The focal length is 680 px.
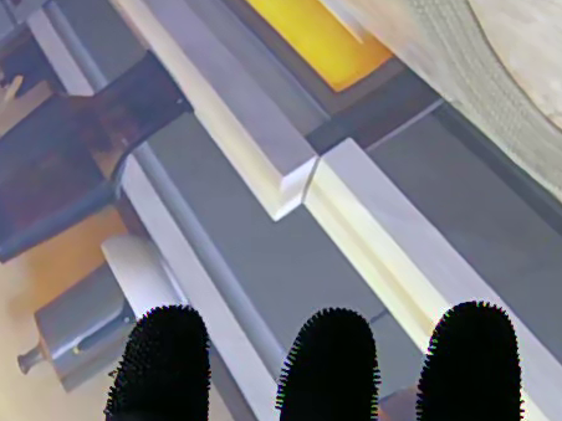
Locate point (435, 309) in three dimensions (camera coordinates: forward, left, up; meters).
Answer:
(0.509, -0.117, -0.076)

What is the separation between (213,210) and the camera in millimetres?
631

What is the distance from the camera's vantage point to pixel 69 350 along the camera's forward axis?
597mm

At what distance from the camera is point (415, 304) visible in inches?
20.32

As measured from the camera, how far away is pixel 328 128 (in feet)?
2.097

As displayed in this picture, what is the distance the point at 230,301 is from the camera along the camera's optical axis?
572 millimetres

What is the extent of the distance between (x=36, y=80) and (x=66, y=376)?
0.389 m

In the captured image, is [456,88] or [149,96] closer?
[456,88]

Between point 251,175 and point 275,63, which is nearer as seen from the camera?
point 251,175

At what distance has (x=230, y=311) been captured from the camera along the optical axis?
0.565m

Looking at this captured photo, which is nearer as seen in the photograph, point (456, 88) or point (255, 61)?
point (456, 88)

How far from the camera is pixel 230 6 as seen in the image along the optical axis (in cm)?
76.4

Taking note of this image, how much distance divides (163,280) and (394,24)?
0.293m

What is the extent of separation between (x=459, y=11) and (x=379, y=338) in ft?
0.760

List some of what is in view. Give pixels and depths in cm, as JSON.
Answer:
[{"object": "beige belt", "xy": [490, 90], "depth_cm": 49.5}]

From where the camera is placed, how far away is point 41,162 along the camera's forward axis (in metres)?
0.742

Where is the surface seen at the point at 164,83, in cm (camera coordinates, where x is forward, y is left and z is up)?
(73.9, 12.2, 12.9)

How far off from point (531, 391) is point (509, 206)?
5.98 inches
